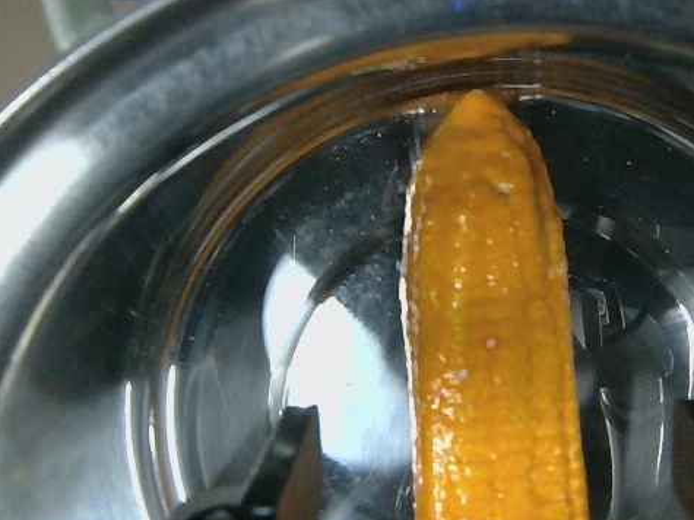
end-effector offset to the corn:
Left by 0.2 cm, up by 3.4 cm, forward by 0.2 cm.
